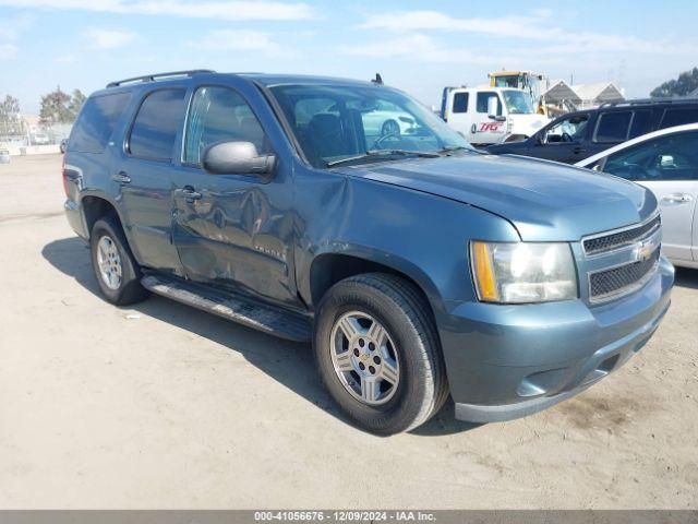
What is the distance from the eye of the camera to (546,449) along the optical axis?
296 cm

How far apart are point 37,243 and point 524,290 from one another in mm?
7652

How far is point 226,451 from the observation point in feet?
9.88

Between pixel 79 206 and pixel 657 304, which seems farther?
pixel 79 206

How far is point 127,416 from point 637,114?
23.9 feet

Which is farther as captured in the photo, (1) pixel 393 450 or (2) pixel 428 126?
(2) pixel 428 126

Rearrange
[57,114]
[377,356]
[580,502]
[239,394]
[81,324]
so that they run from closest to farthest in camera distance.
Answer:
[580,502], [377,356], [239,394], [81,324], [57,114]

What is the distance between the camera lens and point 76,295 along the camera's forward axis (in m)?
5.77

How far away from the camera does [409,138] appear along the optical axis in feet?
12.7

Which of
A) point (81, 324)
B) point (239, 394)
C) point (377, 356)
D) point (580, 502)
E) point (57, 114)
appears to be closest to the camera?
point (580, 502)

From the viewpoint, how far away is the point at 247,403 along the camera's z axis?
3.49m

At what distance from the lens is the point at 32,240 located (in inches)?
335

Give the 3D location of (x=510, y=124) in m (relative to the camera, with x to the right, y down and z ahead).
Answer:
(4.66, -3.93, 17.12)

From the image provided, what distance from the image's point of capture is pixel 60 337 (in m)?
4.61

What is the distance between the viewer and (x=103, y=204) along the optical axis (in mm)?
5418

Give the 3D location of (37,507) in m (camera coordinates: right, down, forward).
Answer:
(-1.38, 1.08, 2.64)

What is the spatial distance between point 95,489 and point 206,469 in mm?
500

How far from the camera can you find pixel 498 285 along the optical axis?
2.55 m

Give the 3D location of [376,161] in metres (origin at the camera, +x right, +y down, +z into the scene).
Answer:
(0.16, -0.58, 3.45)

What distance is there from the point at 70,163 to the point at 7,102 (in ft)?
232

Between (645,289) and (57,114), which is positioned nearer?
(645,289)

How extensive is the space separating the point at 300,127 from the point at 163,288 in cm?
187

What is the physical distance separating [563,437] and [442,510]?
2.89 feet
